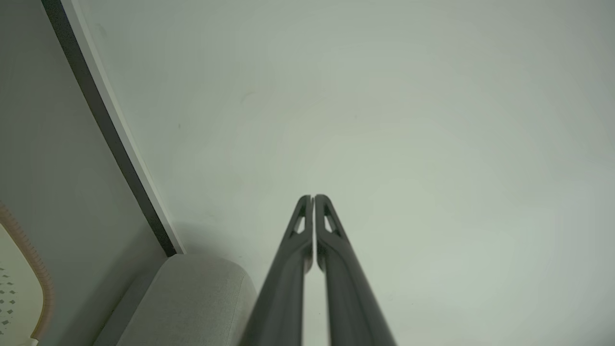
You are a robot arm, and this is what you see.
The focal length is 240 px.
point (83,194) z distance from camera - 51.4 centimeters
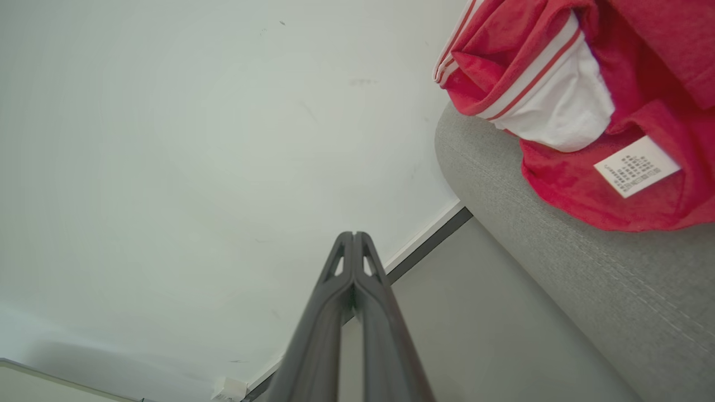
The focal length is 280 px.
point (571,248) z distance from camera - 19.4 centimeters
